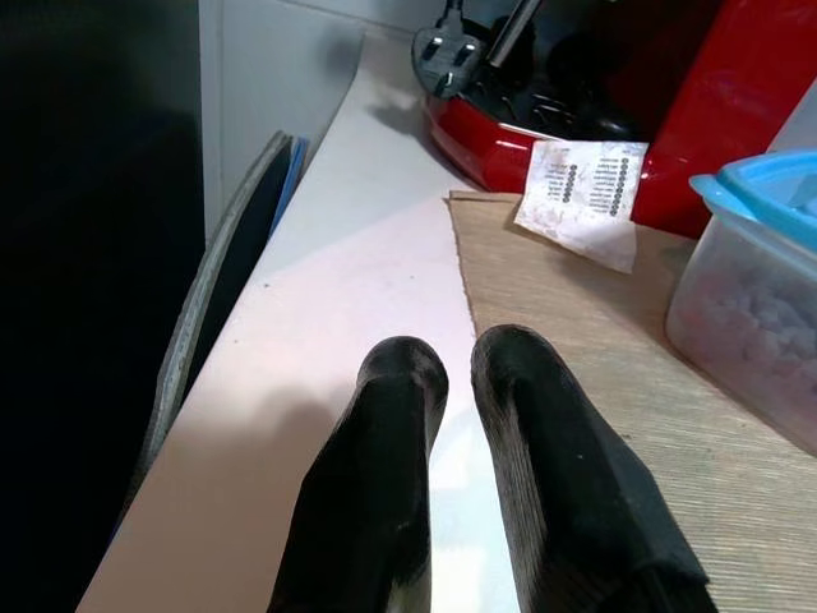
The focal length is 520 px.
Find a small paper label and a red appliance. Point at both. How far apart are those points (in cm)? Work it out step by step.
Small paper label: pixel (581, 197), depth ≈ 33.5 cm
Red appliance: pixel (600, 128), depth ≈ 36.0 cm
Difference across the image ≈ 5.7 cm
Depth difference = 36.0 - 33.5 = 2.5 cm
Distance = sqrt(difference across the image^2 + depth difference^2) = sqrt(5.7^2 + 2.5^2) = 6.2 cm
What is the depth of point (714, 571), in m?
0.16
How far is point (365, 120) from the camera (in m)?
0.39
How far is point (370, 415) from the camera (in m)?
0.07
